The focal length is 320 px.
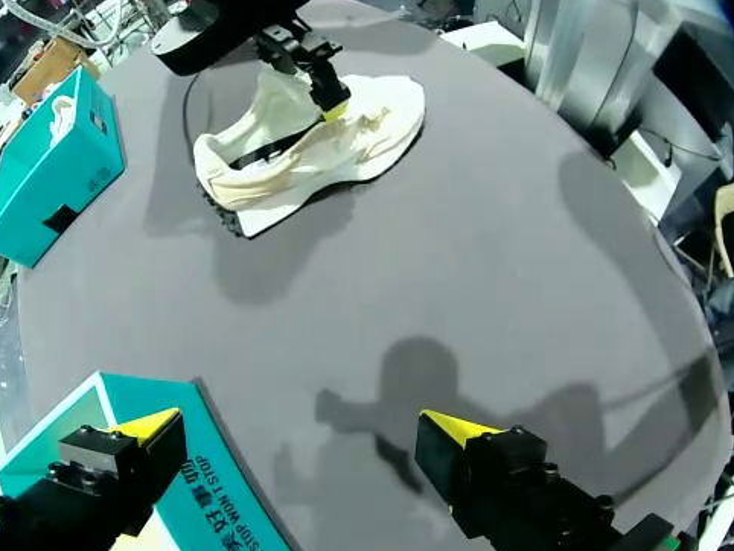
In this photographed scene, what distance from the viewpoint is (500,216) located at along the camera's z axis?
13.41 inches

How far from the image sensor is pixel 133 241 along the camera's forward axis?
366mm

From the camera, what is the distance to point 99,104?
429 mm

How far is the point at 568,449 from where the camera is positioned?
25.2 cm

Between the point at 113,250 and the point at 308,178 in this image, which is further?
the point at 113,250

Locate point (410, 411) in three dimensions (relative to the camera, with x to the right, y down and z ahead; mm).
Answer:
(44, 125, 280)

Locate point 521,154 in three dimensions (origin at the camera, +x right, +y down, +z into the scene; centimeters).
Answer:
(20.8, -15.9, 36.9)

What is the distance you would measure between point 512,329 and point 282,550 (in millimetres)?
315

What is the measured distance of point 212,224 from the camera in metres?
0.36

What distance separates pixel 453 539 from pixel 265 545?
0.596ft

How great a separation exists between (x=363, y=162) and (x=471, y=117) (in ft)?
0.60

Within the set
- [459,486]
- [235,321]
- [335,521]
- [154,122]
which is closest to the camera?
[459,486]

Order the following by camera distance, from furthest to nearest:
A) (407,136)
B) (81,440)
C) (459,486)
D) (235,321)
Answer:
1. (407,136)
2. (235,321)
3. (459,486)
4. (81,440)

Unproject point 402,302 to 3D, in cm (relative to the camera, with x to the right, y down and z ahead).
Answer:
(3.5, 2.6, 31.5)

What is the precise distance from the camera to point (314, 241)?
0.34 meters

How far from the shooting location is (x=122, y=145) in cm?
44.6

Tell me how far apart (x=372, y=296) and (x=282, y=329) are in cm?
9.6

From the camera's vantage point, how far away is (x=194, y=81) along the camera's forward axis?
19.13 inches

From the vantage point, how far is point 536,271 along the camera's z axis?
0.32m

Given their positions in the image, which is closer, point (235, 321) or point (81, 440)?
point (81, 440)

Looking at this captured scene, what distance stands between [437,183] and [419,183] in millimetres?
22

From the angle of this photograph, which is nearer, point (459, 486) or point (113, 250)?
point (459, 486)

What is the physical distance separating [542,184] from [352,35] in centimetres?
43.0
